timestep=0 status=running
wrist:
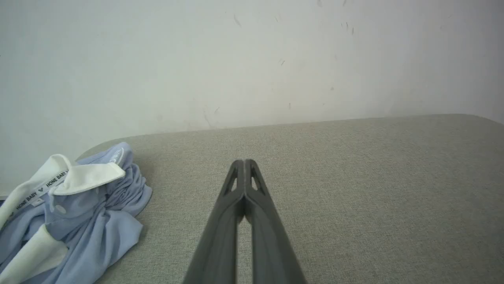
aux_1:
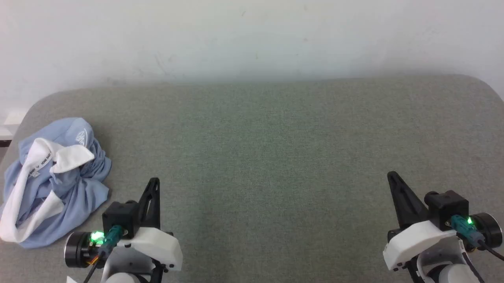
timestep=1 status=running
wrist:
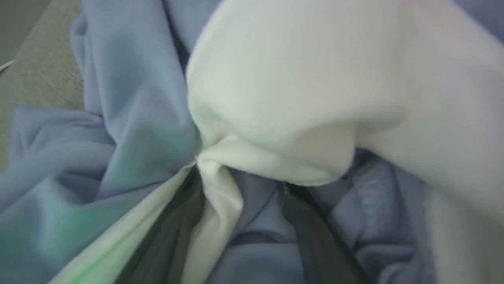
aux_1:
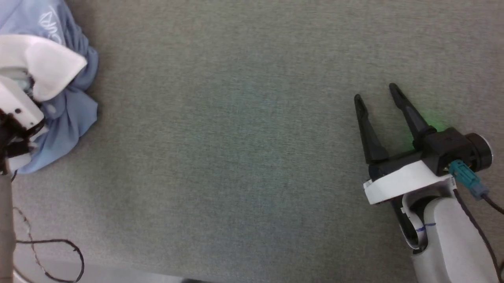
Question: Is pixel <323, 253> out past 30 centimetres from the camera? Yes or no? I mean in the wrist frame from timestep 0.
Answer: no

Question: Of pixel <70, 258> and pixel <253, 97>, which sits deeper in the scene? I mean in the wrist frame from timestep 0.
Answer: pixel <253, 97>

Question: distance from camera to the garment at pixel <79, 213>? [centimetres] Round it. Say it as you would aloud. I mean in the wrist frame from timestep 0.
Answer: twenty-one centimetres

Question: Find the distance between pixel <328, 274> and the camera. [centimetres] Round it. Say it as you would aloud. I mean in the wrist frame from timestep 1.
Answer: five centimetres

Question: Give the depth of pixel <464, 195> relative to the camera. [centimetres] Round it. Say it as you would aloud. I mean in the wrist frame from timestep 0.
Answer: twenty-six centimetres

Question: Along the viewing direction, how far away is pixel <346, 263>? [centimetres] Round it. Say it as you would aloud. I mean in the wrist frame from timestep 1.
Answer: five centimetres

